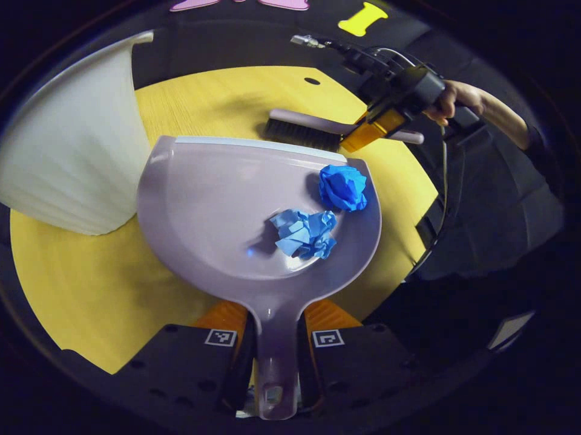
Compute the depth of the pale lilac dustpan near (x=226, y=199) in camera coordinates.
15.3 centimeters

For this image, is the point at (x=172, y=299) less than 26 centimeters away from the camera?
Yes

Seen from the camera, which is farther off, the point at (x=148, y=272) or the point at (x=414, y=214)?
The point at (x=414, y=214)

